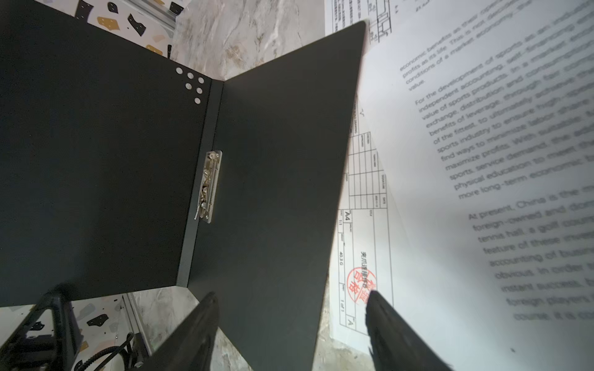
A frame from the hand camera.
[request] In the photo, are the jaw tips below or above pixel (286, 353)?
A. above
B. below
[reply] A
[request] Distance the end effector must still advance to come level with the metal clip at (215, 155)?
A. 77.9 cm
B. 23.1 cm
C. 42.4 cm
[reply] B
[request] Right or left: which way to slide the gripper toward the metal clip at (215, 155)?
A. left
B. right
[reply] A
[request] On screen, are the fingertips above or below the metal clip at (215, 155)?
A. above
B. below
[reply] B
